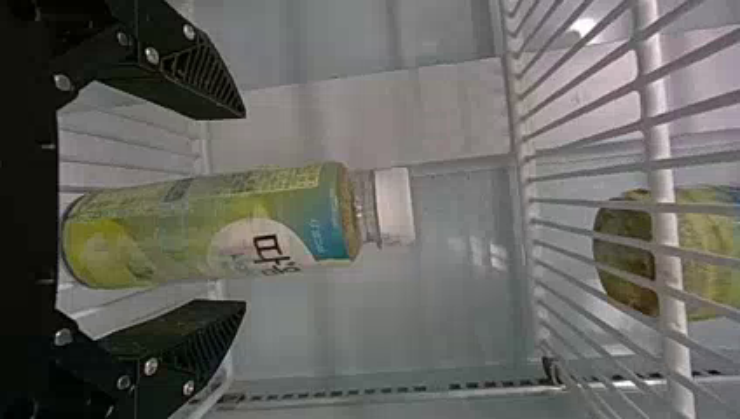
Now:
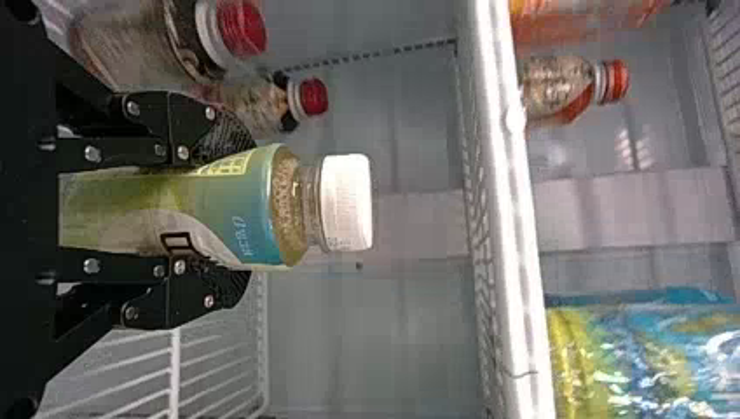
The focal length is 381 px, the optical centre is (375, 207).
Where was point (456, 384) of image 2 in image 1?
[491, 329]
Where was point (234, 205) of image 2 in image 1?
moved
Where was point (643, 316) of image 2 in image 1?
out of view
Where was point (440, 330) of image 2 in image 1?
[468, 260]
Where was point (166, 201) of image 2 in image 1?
moved
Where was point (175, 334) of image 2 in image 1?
hidden
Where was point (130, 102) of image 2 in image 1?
moved
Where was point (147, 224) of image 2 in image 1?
moved
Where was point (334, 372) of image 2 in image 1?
[321, 326]
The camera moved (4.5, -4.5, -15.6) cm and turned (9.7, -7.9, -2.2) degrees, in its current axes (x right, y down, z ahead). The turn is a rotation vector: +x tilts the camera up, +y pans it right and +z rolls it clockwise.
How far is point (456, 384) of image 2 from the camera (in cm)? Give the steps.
Match in image 1: (491, 329)
Lens distortion: small
Corrected for the turn = (491, 329) rotated by (-9.7, 7.9, 2.2) degrees = (556, 421)
Disparity in x = 556 − 456 = 100 px
Pixels from centre = 556 − 375 = 181 px
Depth = (focal length × move right − pixels from centre × move ahead) ÷ disparity = (381 × 4.5 − 181 × (-15.6)) ÷ 100 = (1714.5 − (-2823.6)) ÷ 100 = 4538.1 ÷ 100 = 45.4 cm
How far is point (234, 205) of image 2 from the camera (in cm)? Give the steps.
Match in image 1: it moved, so can't triangulate
Depth by eye ≈ 14.0 cm
